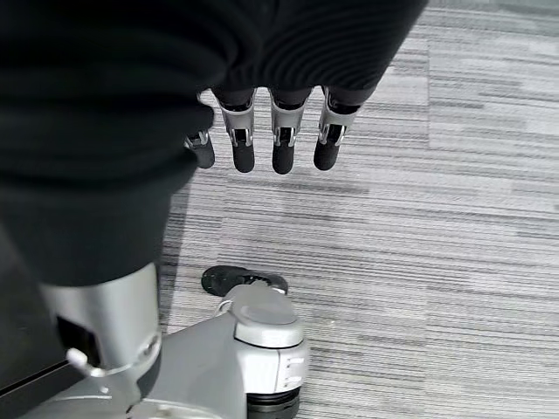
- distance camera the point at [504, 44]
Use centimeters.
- 64.3 cm
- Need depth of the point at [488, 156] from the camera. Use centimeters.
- 60.6 cm
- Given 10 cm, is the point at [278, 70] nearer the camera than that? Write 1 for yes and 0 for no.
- 1
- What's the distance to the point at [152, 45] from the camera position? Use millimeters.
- 45 mm
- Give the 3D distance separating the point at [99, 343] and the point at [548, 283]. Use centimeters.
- 80.5 cm
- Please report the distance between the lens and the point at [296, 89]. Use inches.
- 3.7 in
